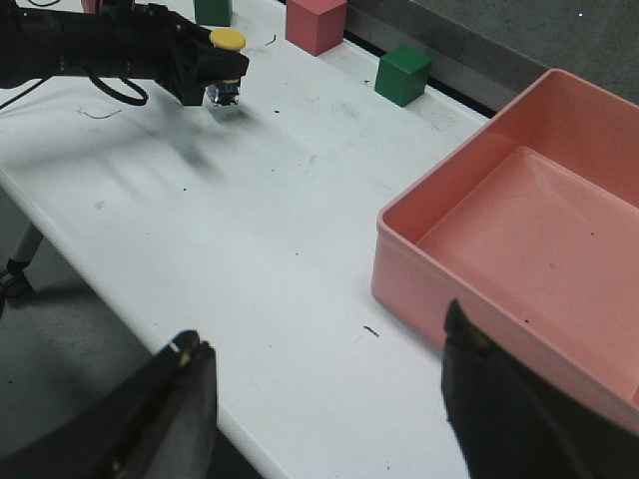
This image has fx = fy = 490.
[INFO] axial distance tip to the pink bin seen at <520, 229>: 14.8 in
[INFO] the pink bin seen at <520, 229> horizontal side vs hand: right
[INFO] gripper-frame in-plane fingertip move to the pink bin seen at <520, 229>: right: 8.0 in, down: 4.2 in
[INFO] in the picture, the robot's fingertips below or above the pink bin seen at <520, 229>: below
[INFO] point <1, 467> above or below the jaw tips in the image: below
